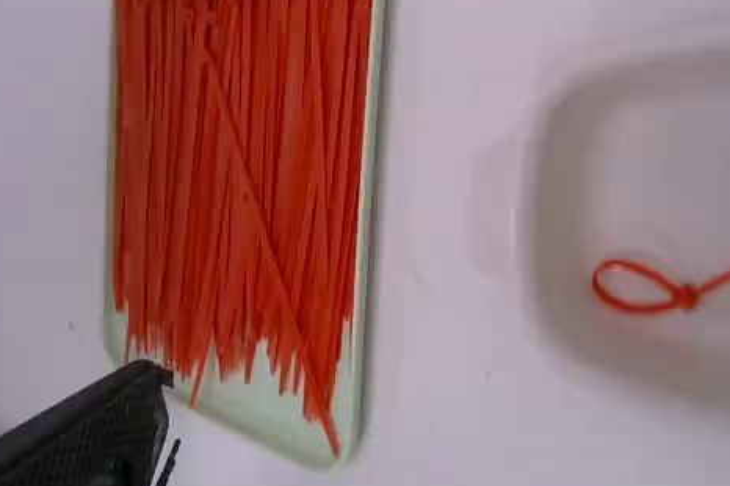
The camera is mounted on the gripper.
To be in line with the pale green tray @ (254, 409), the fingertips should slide 13.7 centimetres left.
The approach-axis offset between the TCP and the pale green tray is 22.6 centimetres.
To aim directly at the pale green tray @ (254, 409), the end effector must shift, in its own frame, down.
